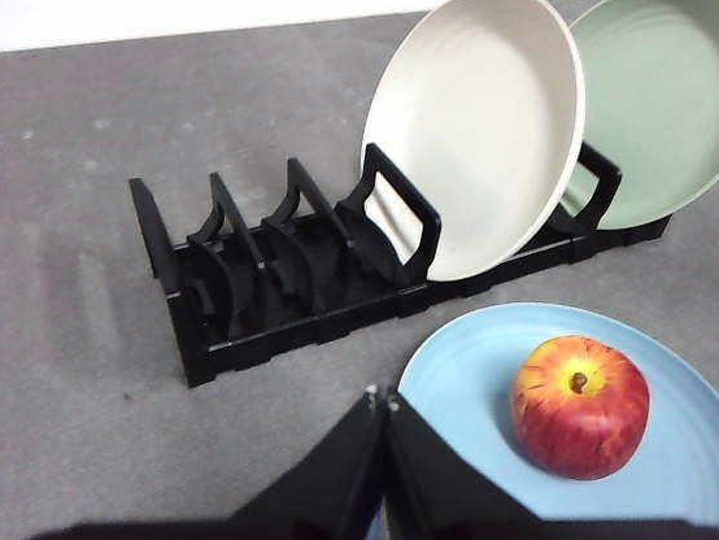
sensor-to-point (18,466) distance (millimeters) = 327
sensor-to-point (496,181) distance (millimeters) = 399
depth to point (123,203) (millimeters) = 500
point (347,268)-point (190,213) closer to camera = point (347,268)
